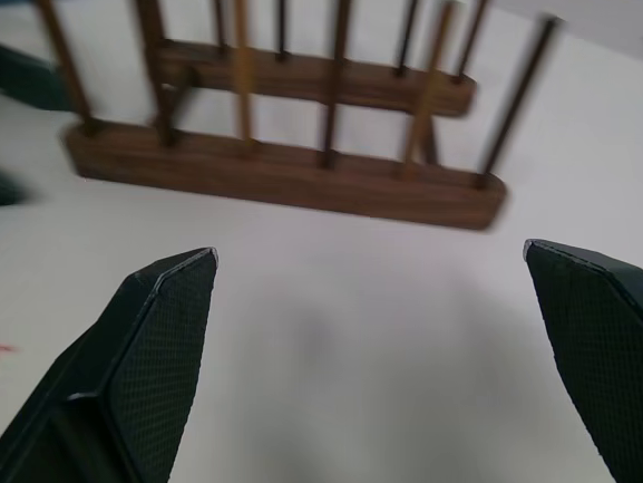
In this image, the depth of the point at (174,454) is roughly 7.7 cm.
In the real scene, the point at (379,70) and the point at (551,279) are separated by 21.8 cm, point to point.
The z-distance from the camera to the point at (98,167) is 20.8 cm.
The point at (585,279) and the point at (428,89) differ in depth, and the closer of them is the point at (585,279).
